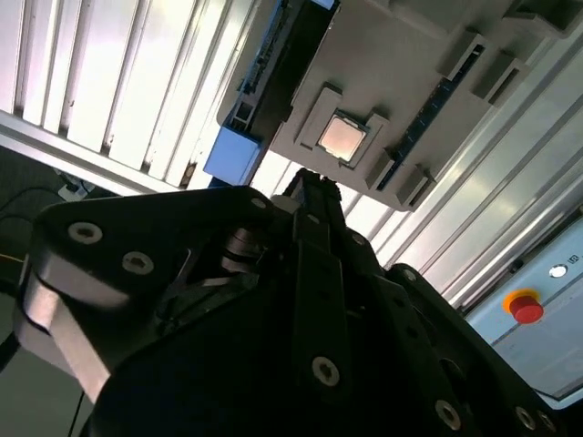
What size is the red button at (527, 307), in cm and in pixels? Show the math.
Real size ≈ 2.8 cm
Edges: (515, 319), (535, 301)
Apparent size = √((535 - 515)² + (319 - 301)²) = 27 px
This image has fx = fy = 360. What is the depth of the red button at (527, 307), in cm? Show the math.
Distance = focal length × real size / apparent size = 360 × 2.8 / 27 = 37.3 cm
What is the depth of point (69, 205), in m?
0.079
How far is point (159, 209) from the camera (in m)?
0.091
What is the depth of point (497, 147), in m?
0.336
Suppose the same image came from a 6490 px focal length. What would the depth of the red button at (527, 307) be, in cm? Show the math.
Distance = focal length × real size / apparent size = 6490 × 2.8 / 27 = 673.0 cm
